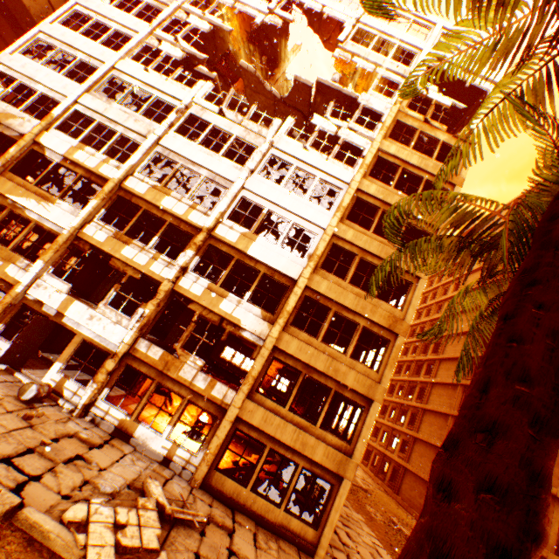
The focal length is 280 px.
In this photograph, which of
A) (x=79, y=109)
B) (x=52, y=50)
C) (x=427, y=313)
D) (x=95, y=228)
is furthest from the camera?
(x=427, y=313)

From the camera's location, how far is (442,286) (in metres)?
41.2

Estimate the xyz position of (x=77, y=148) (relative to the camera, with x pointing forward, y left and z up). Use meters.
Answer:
(13.72, 9.92, 6.41)

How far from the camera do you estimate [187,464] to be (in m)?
10.2

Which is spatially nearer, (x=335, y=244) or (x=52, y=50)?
(x=335, y=244)

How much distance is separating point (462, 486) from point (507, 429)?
0.29 m

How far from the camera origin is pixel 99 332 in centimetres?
1124

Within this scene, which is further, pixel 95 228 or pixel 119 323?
pixel 95 228

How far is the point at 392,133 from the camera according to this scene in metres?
21.0

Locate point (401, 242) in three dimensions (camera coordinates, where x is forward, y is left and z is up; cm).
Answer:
(394, -172, 52)

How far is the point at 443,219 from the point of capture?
4.12m

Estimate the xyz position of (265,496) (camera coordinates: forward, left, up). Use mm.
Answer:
(10180, 525, -7905)

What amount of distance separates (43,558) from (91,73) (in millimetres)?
23043

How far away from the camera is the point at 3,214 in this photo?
12.5 metres

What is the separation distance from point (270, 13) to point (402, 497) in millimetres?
41622

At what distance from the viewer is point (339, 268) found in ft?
55.9

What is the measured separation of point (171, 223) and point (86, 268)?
8.44m

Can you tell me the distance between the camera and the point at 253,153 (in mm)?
14734

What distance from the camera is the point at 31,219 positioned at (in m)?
12.6

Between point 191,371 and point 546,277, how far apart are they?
37.4ft

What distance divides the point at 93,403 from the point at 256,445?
37.7 ft

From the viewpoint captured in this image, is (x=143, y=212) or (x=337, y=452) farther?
(x=143, y=212)

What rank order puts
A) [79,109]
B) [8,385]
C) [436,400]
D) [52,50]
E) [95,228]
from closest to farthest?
[8,385]
[95,228]
[79,109]
[52,50]
[436,400]
